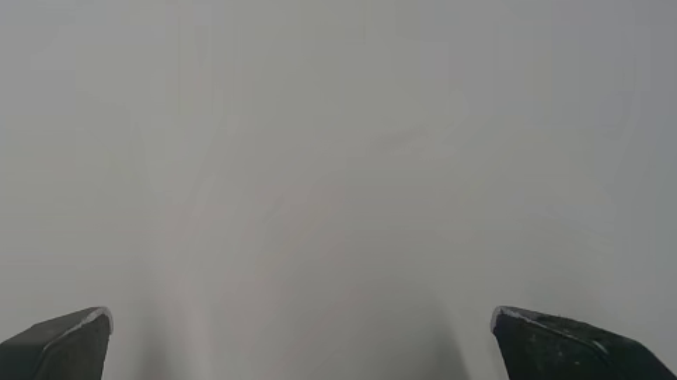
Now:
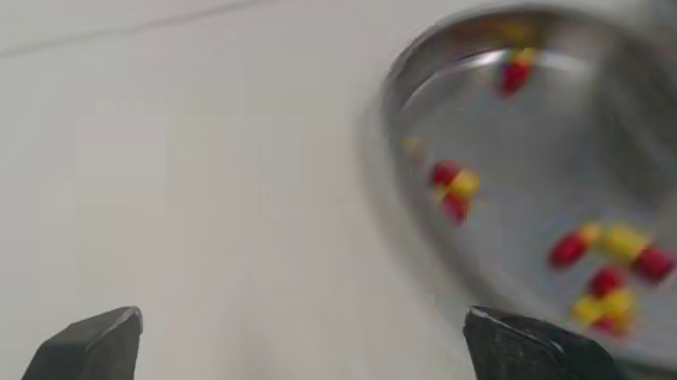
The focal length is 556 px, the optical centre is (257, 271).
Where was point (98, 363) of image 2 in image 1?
on the gripper
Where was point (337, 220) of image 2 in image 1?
out of view
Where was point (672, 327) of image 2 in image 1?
out of view
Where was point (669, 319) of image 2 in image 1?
out of view
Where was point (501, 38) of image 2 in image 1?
out of view
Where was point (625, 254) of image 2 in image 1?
out of view
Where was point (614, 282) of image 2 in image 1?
out of view
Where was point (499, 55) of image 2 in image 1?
out of view
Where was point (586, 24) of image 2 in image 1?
out of view
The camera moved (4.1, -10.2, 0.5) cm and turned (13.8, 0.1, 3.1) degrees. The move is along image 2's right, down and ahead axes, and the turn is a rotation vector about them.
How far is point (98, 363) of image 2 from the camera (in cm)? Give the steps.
In image 1: it moves with the camera, so can't triangulate
Depth ≈ 7.7 cm
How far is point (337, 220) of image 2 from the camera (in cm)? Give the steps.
In image 1: out of view, so can't triangulate
Depth ≈ 21.4 cm
